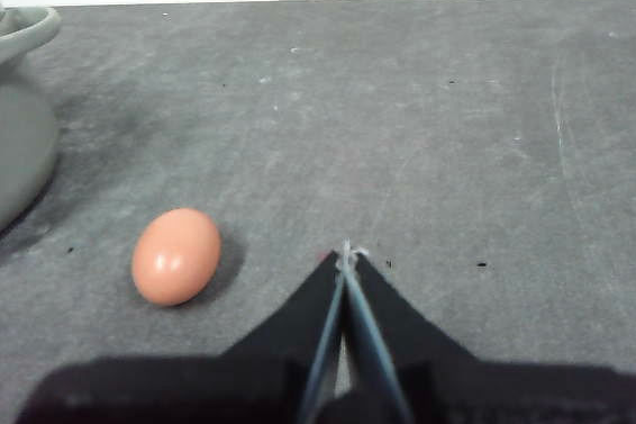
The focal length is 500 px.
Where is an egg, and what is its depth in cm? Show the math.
Pixel: (175, 256)
Edge pixels: (140, 293), (212, 220)
Size in the image = sqrt((212 - 140)^2 + (293 - 220)^2) = 103 px
True size ≈ 5.3 cm
Depth = focal length * true size / size in the image = 500 * 5.3 / 103 = 25.7 cm
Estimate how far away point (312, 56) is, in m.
0.556
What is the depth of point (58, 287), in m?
0.289
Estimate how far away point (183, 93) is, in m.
0.494
